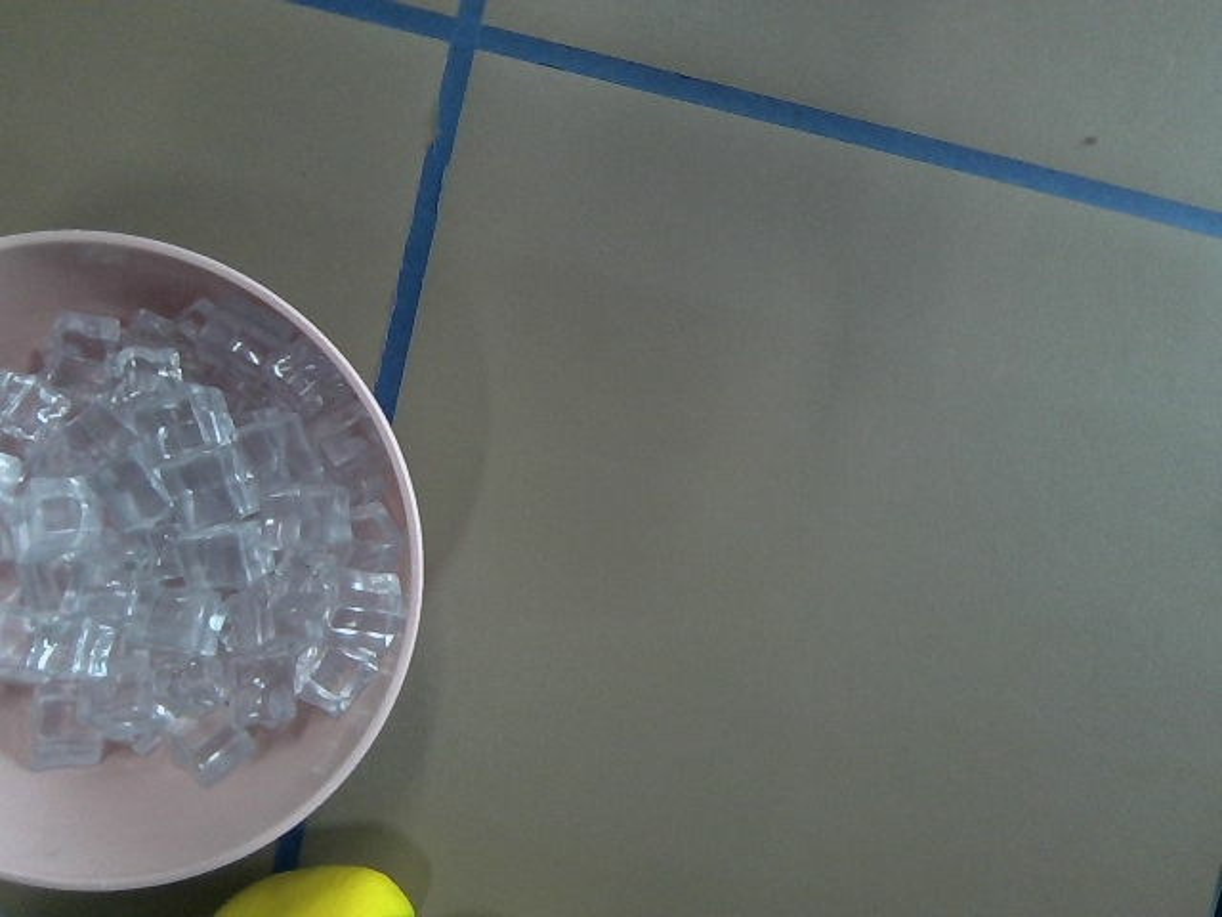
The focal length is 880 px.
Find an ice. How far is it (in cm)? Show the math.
Position in the image: (65, 744)
Edges: (67, 682), (67, 765)
Span in pixels = 765 - 682 = 83 px
True span ~ 3.0 cm
Depth = focal length * true span / span in pixels = 880 * 3.0 / 83 = 31.8 cm
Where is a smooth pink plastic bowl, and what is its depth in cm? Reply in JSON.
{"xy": [125, 822], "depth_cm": 30.2}
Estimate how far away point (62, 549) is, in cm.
30.1
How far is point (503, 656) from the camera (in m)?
0.371
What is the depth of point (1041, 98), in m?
0.367
